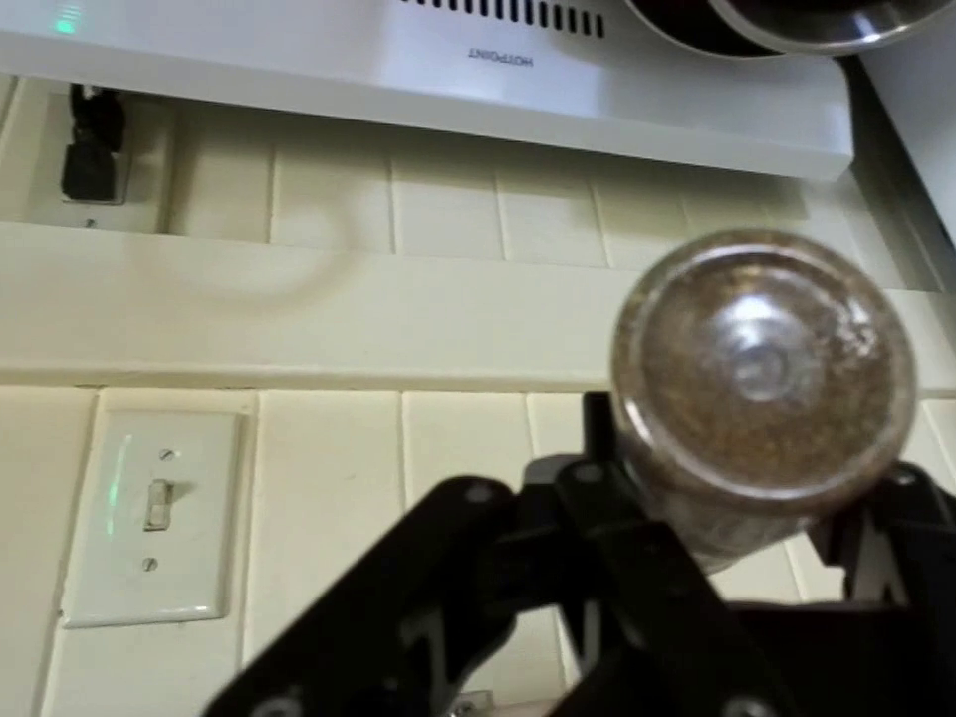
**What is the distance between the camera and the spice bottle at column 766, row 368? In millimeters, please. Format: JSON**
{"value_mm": 115}

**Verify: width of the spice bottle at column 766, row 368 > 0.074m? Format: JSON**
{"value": false}

